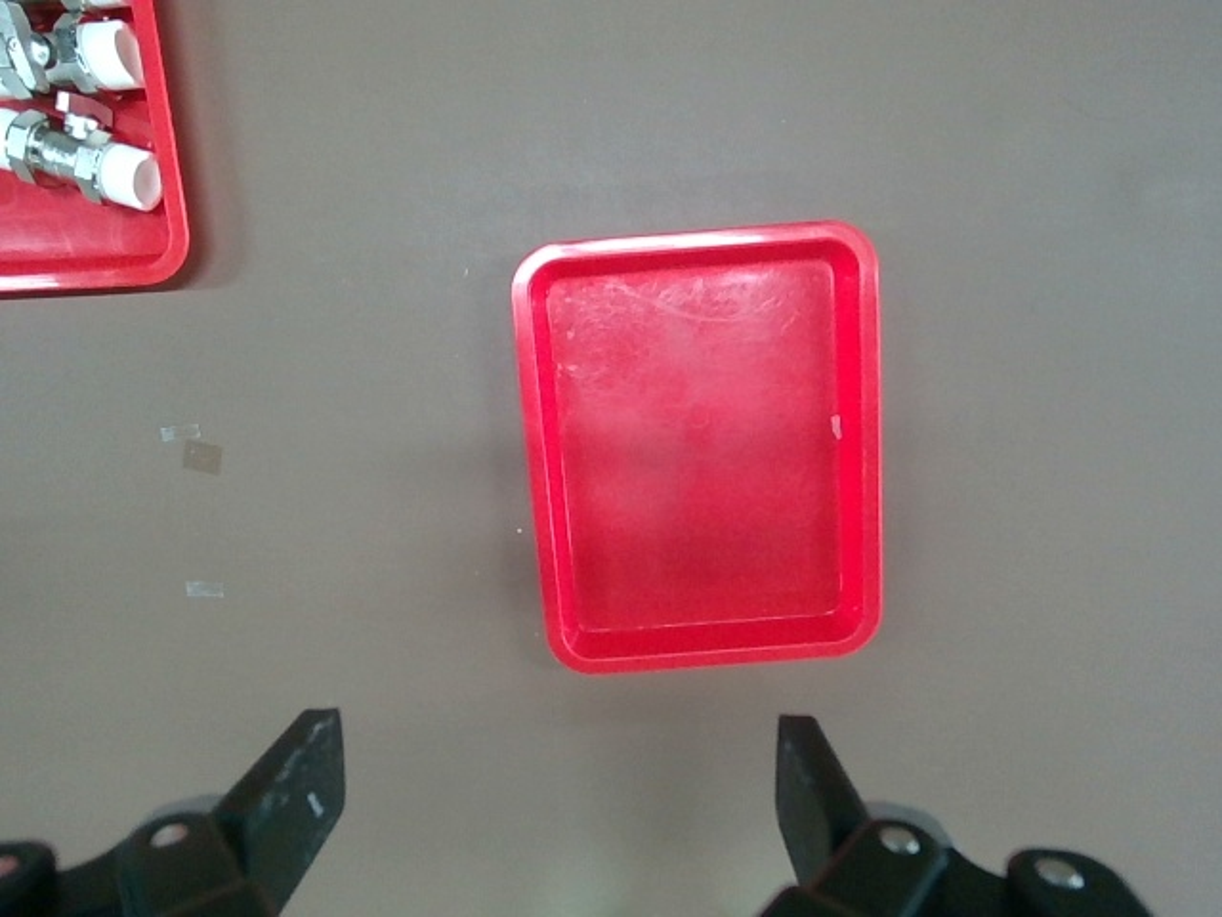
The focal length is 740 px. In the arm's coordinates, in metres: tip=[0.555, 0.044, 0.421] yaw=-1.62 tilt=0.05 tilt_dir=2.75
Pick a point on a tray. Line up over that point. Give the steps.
Tray: at (697, 367)
Going straight down, the gripper lands at: (606, 449)
Error right in the image ≈ 0.072 m
Error up in the image ≈ 0.063 m
Image right, in the arm's axes = (cos(yaw), sin(yaw)) = (cos(-1.62), sin(-1.62)) = (-0.049, -0.999)
Image up, in the arm's axes = (-sin(yaw), cos(yaw)) = (0.999, -0.049)
Move = error right × image right + error up × image up = 0.072 × (-0.049, -0.999) + 0.063 × (0.999, -0.049) = (0.059, -0.075) m
Target = tip + move = (0.555, 0.044) + (0.059, -0.075) = (0.614, -0.031) m
Distance to move = √(0.059² + (-0.075)²) = 0.095 m
Already lined up (within 0.02 m)? 0.095 ≥ 0.02, so no
